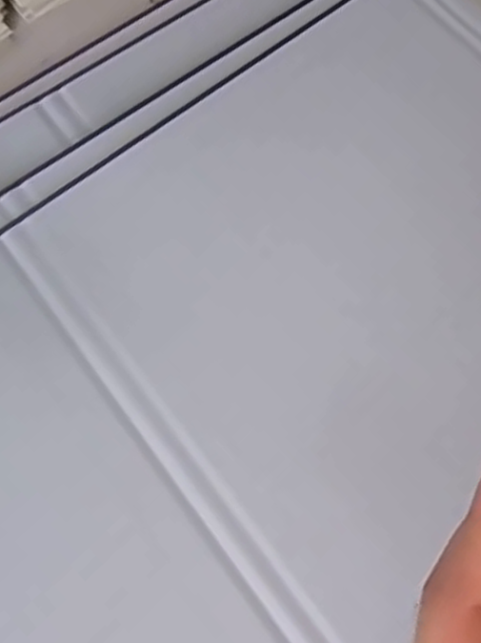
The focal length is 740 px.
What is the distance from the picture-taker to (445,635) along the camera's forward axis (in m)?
0.194

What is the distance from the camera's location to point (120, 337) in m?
0.385

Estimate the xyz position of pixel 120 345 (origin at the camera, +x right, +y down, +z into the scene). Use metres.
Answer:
(-0.059, 0.011, 0.384)

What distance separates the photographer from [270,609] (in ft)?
1.142

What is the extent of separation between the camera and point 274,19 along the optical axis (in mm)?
444

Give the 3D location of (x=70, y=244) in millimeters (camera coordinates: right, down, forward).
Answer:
(-88, -41, 397)

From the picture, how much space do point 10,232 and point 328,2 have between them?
0.233 meters

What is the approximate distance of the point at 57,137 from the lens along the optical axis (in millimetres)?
430

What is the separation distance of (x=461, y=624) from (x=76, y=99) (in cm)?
35.4

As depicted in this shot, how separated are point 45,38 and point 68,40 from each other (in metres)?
0.015

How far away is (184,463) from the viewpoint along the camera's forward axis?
1.202ft

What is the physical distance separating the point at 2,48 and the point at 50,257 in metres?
0.161

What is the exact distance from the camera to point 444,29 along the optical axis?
0.423 m

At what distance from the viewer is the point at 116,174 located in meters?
0.406

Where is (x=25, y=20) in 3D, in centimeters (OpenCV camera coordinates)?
(-13.8, -19.2, 46.6)

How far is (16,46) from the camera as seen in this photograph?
46.2cm
